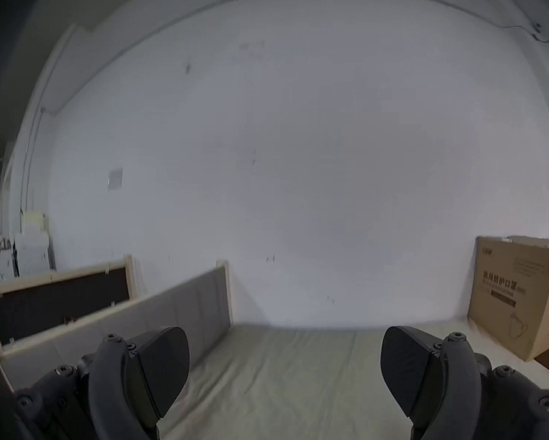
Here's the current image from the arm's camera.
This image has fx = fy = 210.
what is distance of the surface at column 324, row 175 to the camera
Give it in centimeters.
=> 108
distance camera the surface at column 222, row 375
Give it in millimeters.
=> 669
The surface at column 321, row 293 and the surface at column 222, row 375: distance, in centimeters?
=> 67
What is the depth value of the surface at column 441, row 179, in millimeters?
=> 917
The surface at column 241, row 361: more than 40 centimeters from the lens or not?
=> yes
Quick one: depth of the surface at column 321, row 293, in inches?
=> 43
